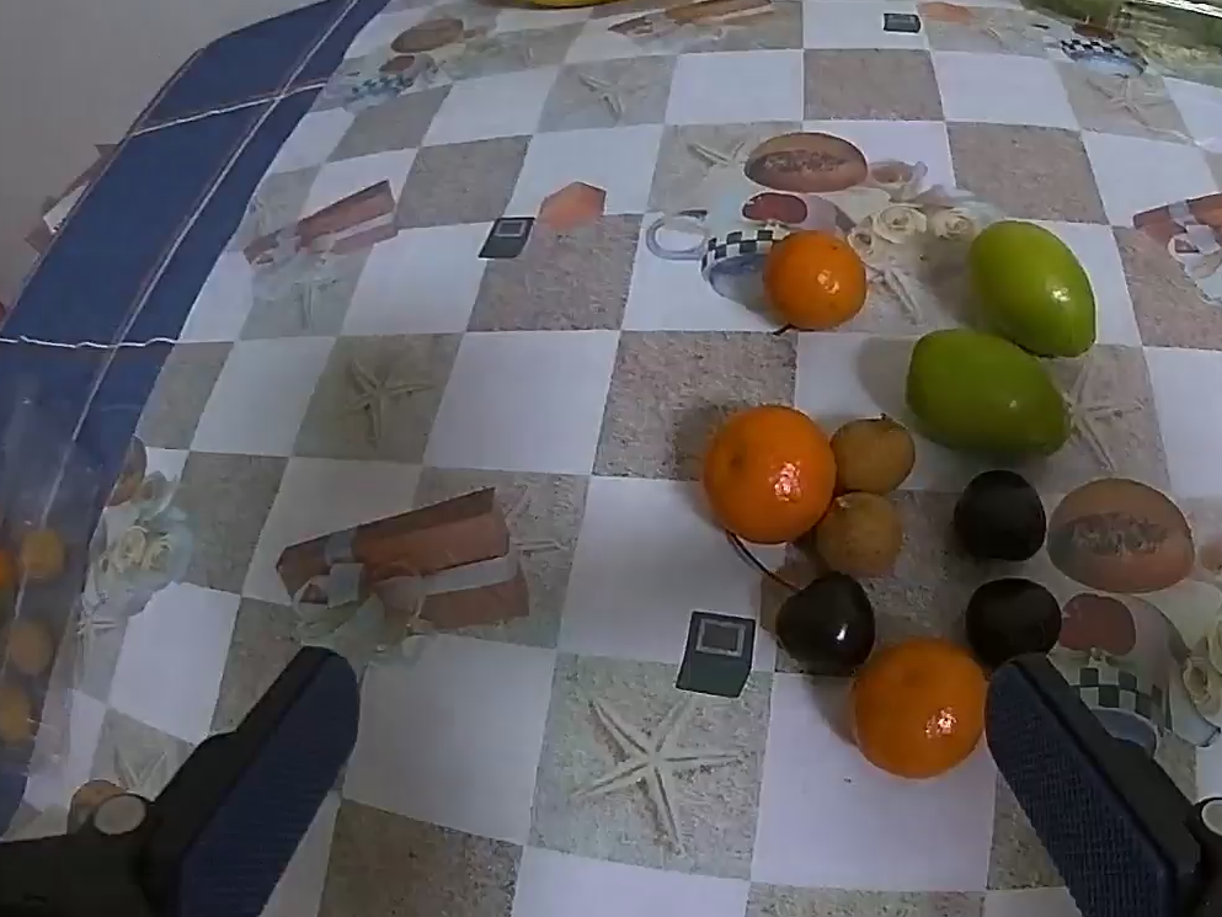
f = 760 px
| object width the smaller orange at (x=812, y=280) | 0.04 meters. |
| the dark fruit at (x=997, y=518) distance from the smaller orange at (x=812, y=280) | 0.10 meters. |
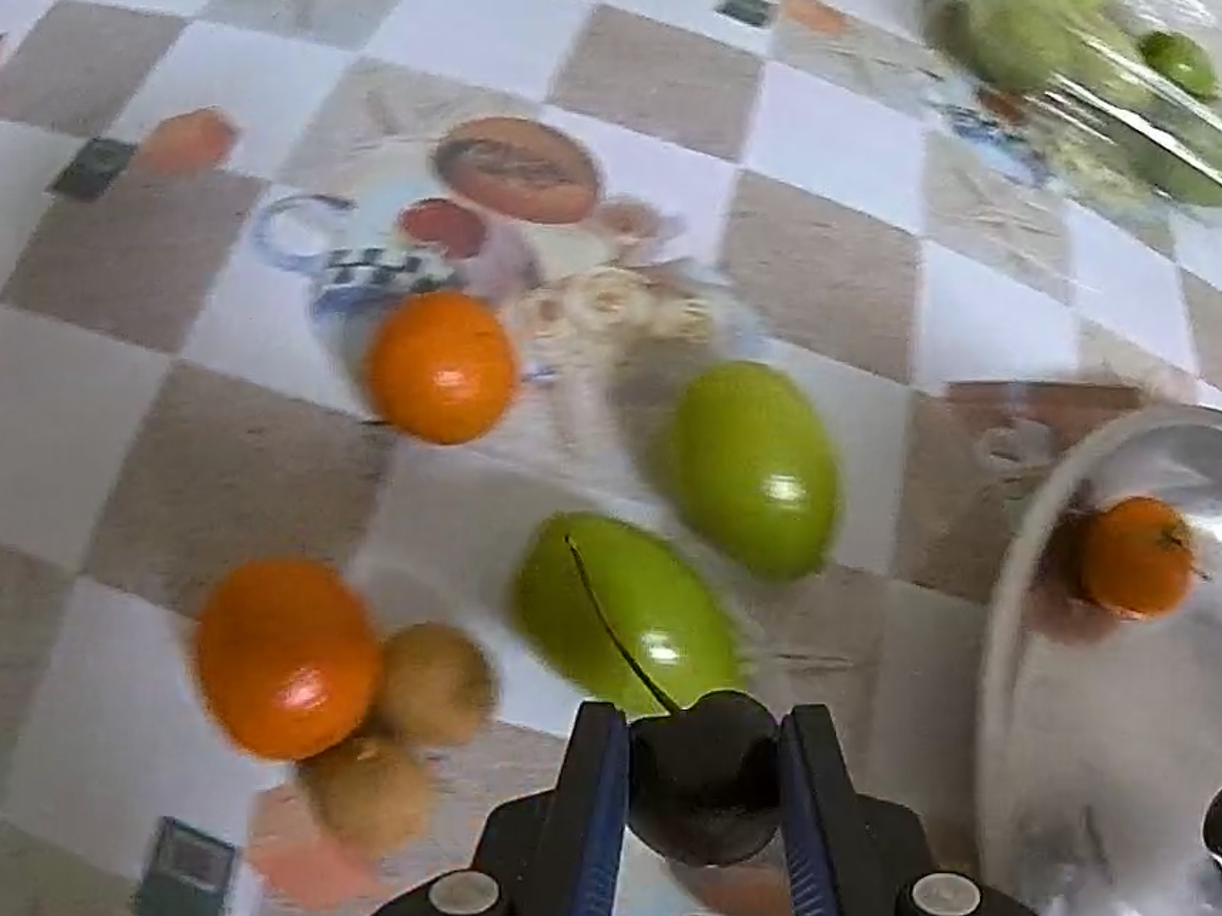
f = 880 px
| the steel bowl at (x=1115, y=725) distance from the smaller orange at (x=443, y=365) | 0.22 meters. |
